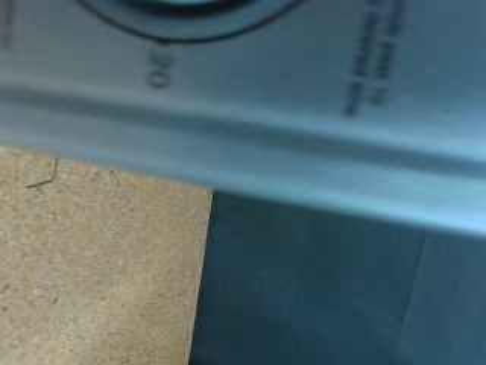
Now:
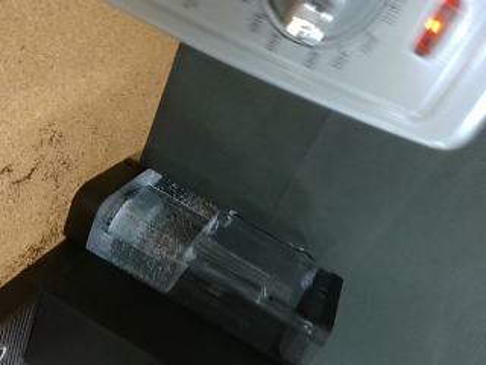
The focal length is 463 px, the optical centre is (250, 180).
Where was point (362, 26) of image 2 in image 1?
out of view
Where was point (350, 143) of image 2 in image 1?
[459, 290]
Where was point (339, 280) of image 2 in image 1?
out of view
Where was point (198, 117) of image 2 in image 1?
[249, 304]
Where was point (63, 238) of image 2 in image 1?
out of view
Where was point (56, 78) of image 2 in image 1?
[64, 313]
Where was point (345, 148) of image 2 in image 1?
[455, 297]
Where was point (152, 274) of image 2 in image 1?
out of view
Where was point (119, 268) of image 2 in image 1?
out of view
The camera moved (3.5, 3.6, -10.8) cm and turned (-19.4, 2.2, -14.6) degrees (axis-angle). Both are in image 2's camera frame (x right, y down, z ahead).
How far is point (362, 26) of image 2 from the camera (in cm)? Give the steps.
In image 1: out of view, so can't triangulate
Depth ≈ 14.8 cm
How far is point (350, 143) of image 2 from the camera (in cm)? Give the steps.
In image 1: (459, 290)
Lens distortion: small
With the camera's turn undone = (459, 290) rotated by (19.4, -2.2, 14.6) degrees = (417, 176)
Parallax in x = 417 - 350 = 67 px
Pixels from centre = 417 - 250 = 167 px
Depth = (focal length * move right - pixels from centre * move ahead) / parallax = (463 * 3.5 - 167 * (-10.8)) / 67 = (1620.5 - (-1803.6)) / 67 = 3424.1 / 67 = 51.1 cm
